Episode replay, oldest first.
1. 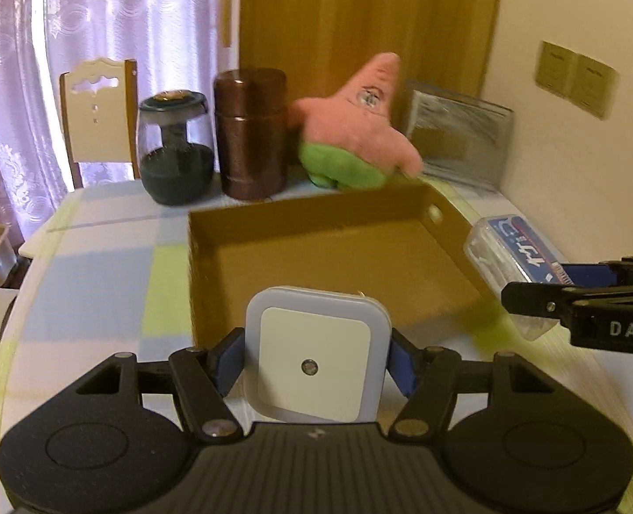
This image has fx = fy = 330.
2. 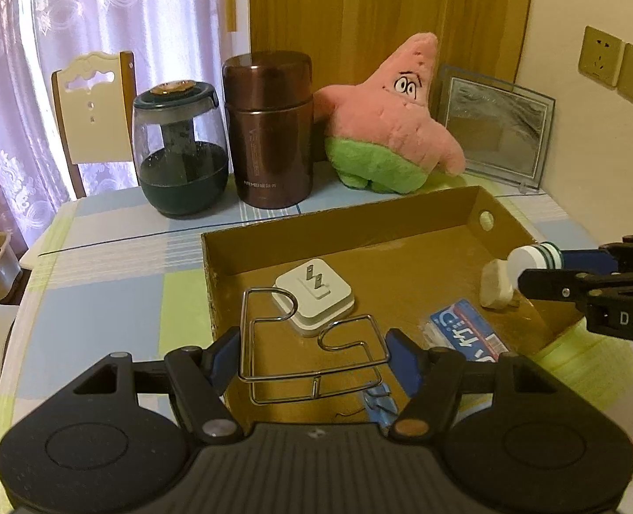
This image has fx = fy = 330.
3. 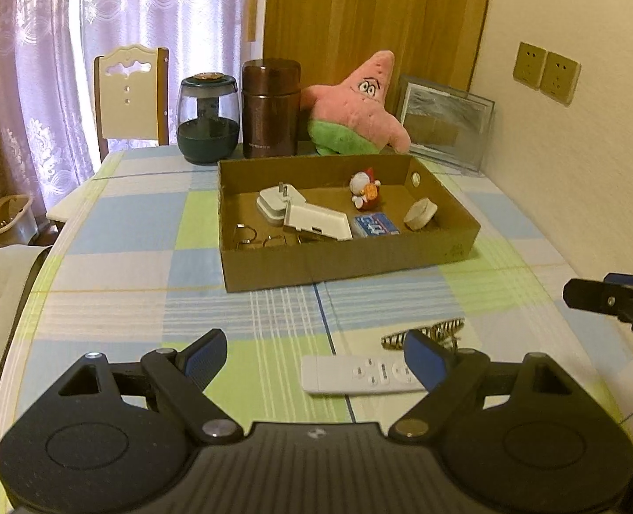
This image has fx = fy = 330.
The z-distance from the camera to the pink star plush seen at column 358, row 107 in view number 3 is 55.4 centimeters.
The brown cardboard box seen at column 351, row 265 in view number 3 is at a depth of 38.5 centimeters.
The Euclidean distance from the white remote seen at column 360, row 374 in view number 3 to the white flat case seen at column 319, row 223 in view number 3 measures 20.9 centimeters.
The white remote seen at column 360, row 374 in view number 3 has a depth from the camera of 28.5 centimeters.
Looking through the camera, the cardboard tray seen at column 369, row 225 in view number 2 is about 35.6 centimeters away.
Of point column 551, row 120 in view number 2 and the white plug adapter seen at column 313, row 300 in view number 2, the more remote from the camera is point column 551, row 120 in view number 2.
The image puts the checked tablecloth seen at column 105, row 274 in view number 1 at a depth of 35.5 centimeters.
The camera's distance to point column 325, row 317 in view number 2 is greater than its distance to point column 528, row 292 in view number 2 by 11.8 centimeters.
